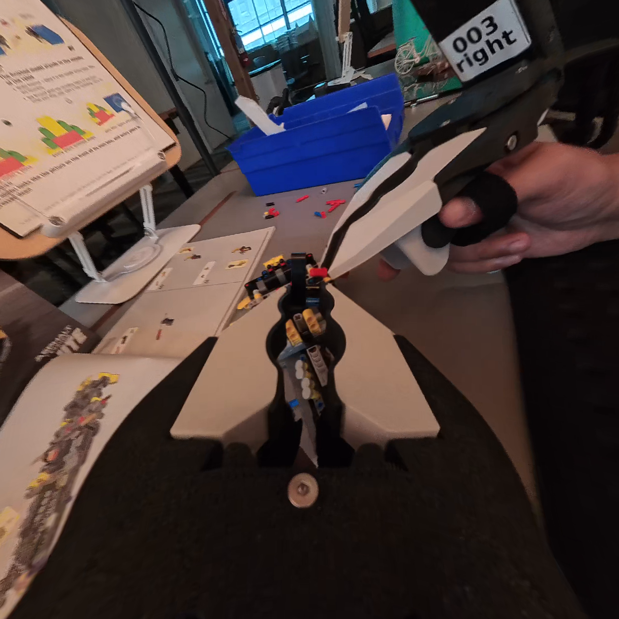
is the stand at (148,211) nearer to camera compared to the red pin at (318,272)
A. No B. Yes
A
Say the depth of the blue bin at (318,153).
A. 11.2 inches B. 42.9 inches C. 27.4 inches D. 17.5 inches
D
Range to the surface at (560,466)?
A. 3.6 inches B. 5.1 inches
B
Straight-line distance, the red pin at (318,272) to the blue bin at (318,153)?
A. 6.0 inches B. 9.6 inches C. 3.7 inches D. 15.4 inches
D
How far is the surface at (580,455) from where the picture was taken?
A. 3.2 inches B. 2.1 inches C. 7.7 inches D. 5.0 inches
D
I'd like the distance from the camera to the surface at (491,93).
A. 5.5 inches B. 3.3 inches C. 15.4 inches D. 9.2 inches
A
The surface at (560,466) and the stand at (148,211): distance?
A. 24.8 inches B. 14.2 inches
A
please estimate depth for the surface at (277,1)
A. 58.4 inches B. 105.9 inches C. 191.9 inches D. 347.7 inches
C
